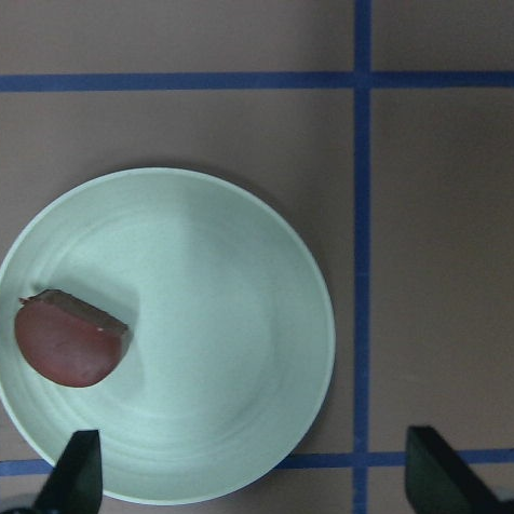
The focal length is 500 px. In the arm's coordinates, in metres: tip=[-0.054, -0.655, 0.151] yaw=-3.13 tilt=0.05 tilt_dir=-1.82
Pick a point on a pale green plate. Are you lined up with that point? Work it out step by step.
Pale green plate: pixel (216, 389)
Spot straight below the gripper: (230, 337)
Gap right in the picture ≈ -0.009 m
Gap up in the picture ≈ -0.033 m
Picture right, in the arm's axes = (cos(yaw), sin(yaw)) = (cos(-3.13), sin(-3.13)) = (-1.000, -0.012)
Picture up, in the arm's axes = (-sin(yaw), cos(yaw)) = (0.012, -1.000)
Move = gap right × picture right + gap up × picture up = -0.009 × (-1.000, -0.012) + (-0.033) × (0.012, -1.000) = (0.009, 0.033) m
Goal = tip + move = (-0.054, -0.655) + (0.009, 0.033) = (-0.045, -0.622) m
Distance to move = √(0.009² + 0.033²) = 0.034 m
Lined up (within 0.02 m)? 0.034 ≥ 0.02, so no
